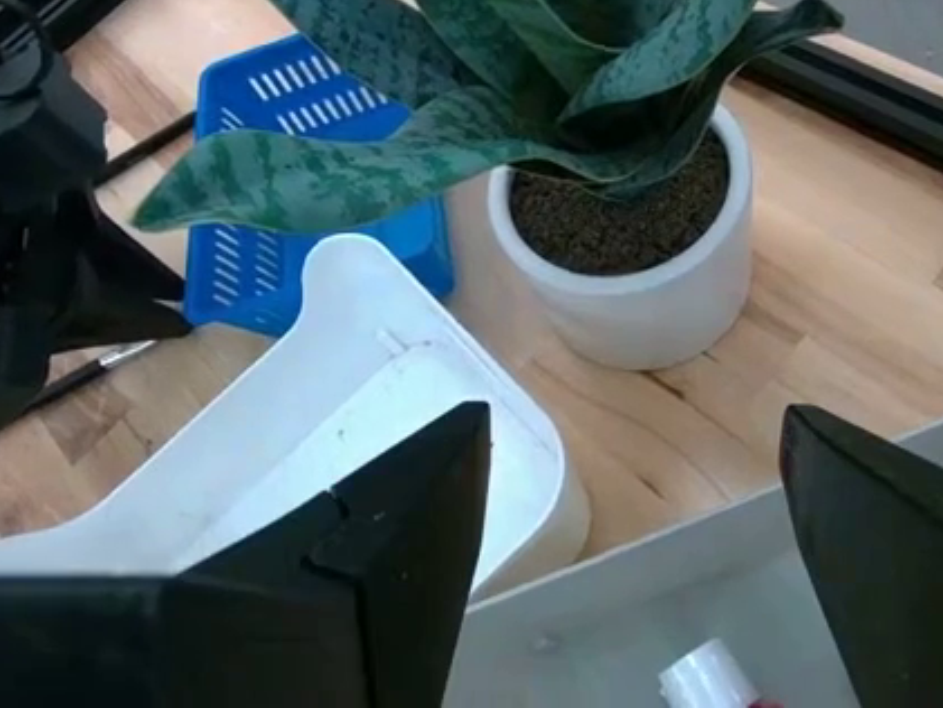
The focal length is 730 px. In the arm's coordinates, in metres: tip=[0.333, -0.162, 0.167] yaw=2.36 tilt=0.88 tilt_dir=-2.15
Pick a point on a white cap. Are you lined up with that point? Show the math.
White cap: pixel (715, 673)
Going straight down, the gripper lands at: (718, 585)
Offset right in the picture: about -0.002 m
Offset up in the picture: about -0.028 m
Picture right, in the arm's axes = (cos(yaw), sin(yaw)) = (cos(2.36), sin(2.36)) = (-0.710, 0.704)
Picture up, in the arm's axes = (-sin(yaw), cos(yaw)) = (-0.704, -0.710)
Move = offset right * picture right + offset up * picture up = -0.002 * (-0.710, 0.704) + (-0.028) * (-0.704, -0.710) = (0.021, 0.018) m
Target = tip + move = (0.333, -0.162) + (0.021, 0.018) = (0.354, -0.144) m
Distance to move = sqrt(0.021^2 + 0.018^2) = 0.028 m
Lined up (within 0.02 m)? 0.028 >= 0.02, so no
